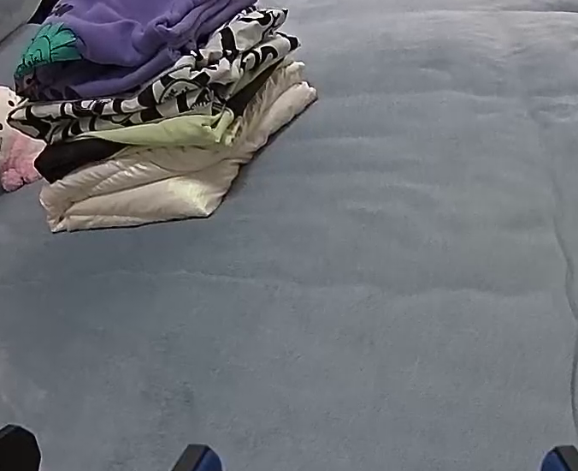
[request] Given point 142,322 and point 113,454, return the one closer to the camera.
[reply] Point 113,454.
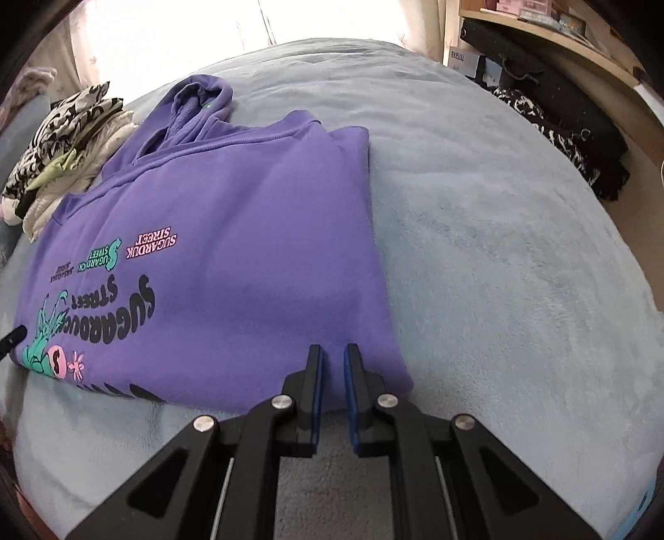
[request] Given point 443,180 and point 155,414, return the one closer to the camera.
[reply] Point 155,414.
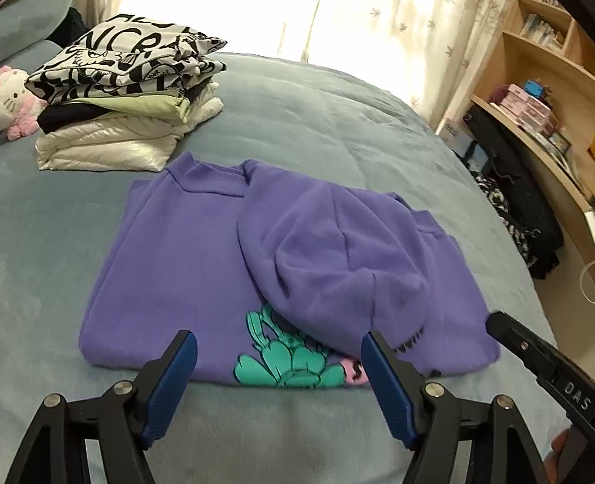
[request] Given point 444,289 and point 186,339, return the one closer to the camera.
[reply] Point 186,339.
